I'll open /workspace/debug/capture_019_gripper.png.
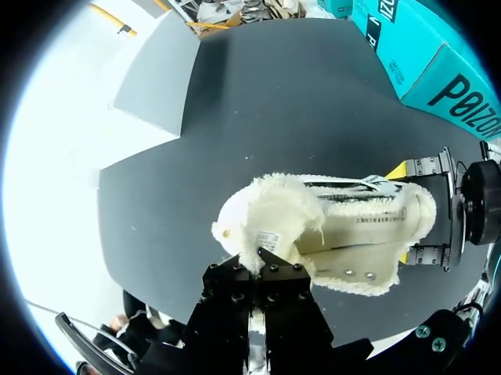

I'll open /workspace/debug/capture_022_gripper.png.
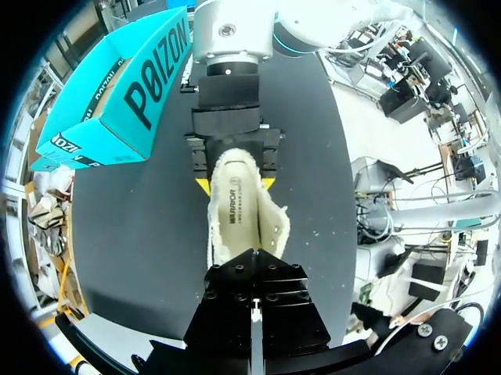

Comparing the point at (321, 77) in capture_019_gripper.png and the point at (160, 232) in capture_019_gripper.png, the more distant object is the point at (160, 232) in capture_019_gripper.png.
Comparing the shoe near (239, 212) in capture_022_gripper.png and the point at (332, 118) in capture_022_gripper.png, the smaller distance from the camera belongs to the shoe near (239, 212) in capture_022_gripper.png.
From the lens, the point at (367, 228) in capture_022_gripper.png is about 88.7cm away.
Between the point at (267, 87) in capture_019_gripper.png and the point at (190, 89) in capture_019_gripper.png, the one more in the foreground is the point at (267, 87) in capture_019_gripper.png.
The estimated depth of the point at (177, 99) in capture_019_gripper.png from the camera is 23.6cm.
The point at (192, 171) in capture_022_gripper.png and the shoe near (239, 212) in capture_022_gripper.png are 10.8cm apart.
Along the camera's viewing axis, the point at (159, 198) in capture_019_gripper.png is 26.4cm out.
